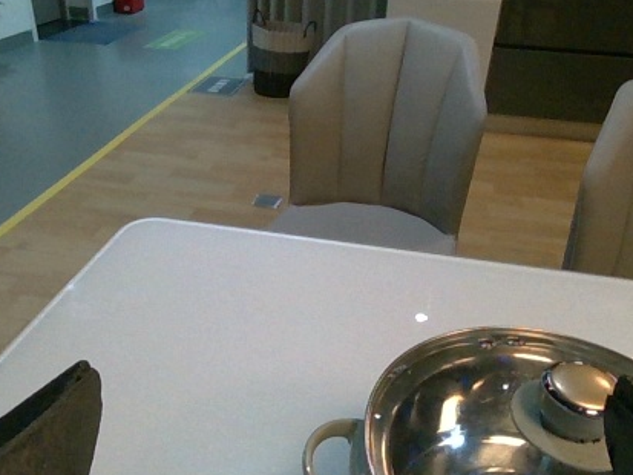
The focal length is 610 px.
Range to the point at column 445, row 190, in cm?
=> 152.4 centimeters.
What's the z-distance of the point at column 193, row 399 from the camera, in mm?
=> 601 millimeters.
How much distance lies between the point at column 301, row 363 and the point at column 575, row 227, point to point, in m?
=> 0.745 meters.
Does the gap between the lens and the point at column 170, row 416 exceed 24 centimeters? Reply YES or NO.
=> YES.
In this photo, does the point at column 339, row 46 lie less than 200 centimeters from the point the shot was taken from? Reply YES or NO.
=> YES.
